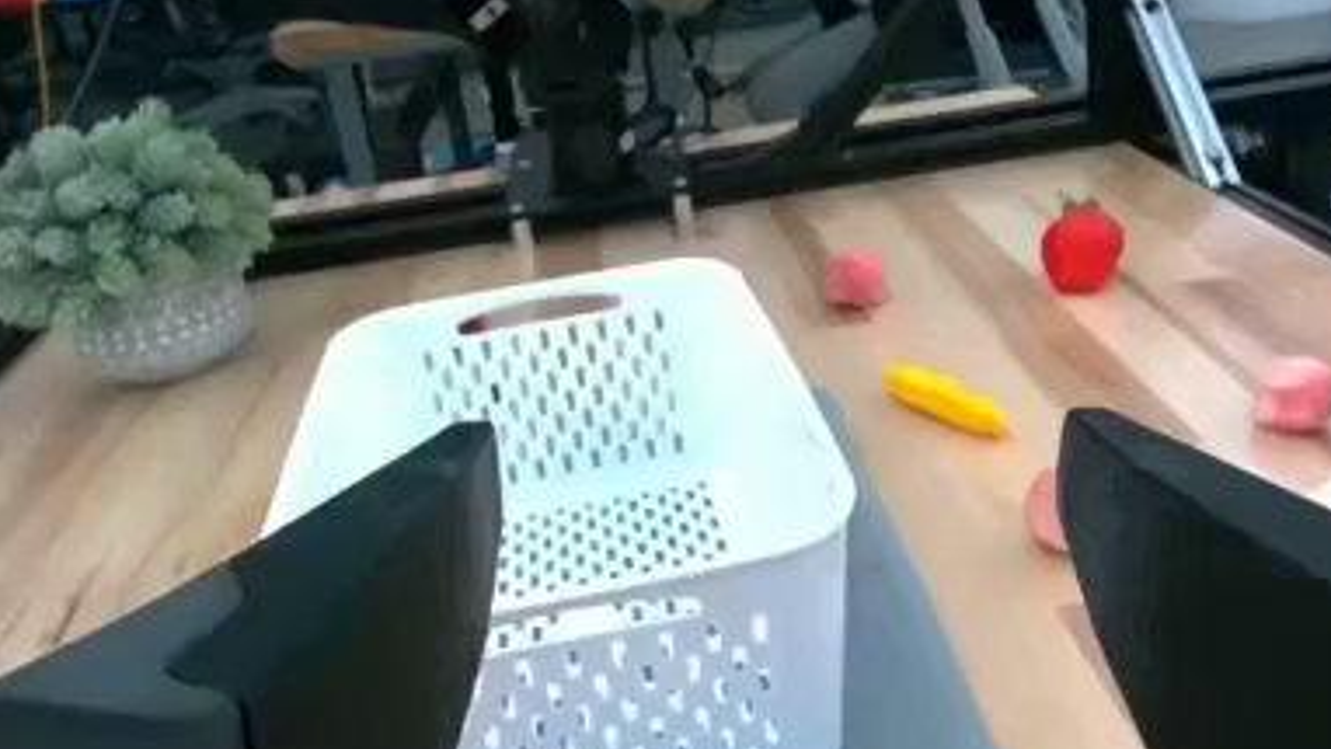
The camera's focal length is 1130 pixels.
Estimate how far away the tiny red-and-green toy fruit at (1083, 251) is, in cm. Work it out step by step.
Real size ≈ 4.3 cm
Edges: (1083, 203), (1083, 290)
Apparent size = 290 − 203 = 87 px
Depth = focal length × real size / apparent size = 1130 × 4.3 / 87 = 55.9 cm
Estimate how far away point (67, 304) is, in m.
0.551
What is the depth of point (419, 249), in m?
0.757
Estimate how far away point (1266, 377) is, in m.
0.423
